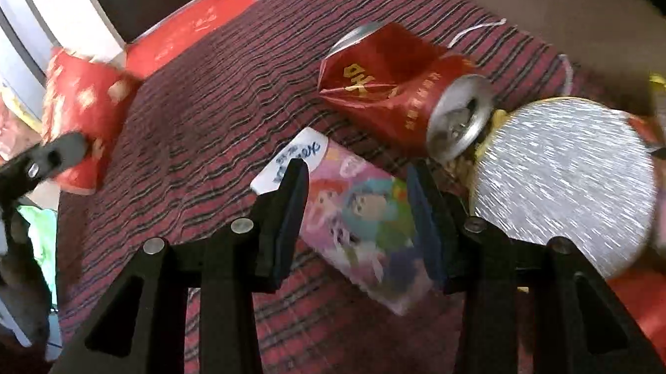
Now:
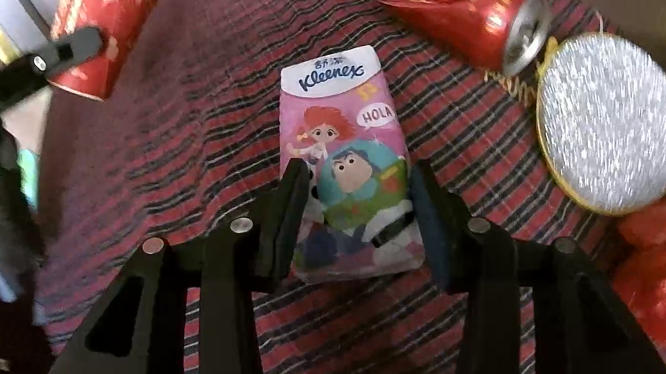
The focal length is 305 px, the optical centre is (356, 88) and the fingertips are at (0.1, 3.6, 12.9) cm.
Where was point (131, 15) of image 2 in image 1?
[110, 116]
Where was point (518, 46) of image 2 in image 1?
[447, 134]
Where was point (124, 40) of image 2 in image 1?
[108, 139]
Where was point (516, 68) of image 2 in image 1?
[455, 151]
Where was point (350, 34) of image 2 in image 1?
[302, 126]
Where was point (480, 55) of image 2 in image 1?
[409, 146]
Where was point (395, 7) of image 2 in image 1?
[332, 102]
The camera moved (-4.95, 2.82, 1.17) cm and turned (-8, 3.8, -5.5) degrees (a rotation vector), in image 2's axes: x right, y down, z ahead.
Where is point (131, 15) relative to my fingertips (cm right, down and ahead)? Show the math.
Same point in image 1: (110, 116)
Lens distortion: too large to triangulate
Depth ≈ 13.5 cm
Right of the camera ≈ -12.9 cm
Down from the camera ≈ -4.2 cm
From the fingertips = (right, down, depth) - fingertips = (-12.9, -4.2, 13.5) - (0.1, 3.6, 12.9) = (-13.0, -7.8, 0.6) cm
Is that point where the fingertips would close? no
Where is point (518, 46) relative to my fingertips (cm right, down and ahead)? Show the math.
Same point in image 1: (447, 134)
Lens distortion: too large to triangulate
Depth ≈ 14.1 cm
Right of the camera ≈ 8.3 cm
Down from the camera ≈ -2.2 cm
From the fingertips = (right, down, depth) - fingertips = (8.3, -2.2, 14.1) - (0.1, 3.6, 12.9) = (8.2, -5.8, 1.2) cm
Is that point where the fingertips would close? no
